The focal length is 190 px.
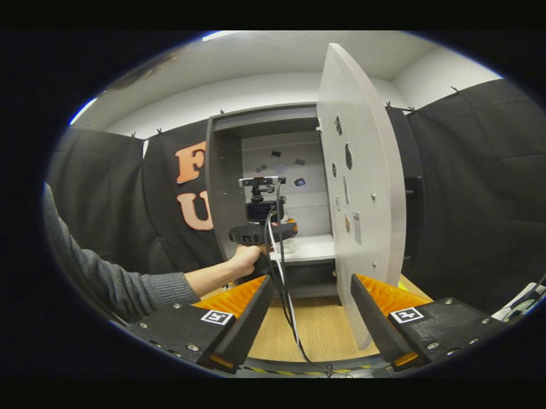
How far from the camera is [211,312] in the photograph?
0.234 ft

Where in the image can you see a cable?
[288,307]

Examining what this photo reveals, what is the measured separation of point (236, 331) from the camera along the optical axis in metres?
0.062

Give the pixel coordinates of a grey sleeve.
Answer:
(115, 278)

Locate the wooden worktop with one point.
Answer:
(314, 329)

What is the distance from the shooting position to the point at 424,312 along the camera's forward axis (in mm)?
46

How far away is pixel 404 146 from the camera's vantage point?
2.270 ft

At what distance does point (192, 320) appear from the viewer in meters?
0.062

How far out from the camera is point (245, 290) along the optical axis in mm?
112
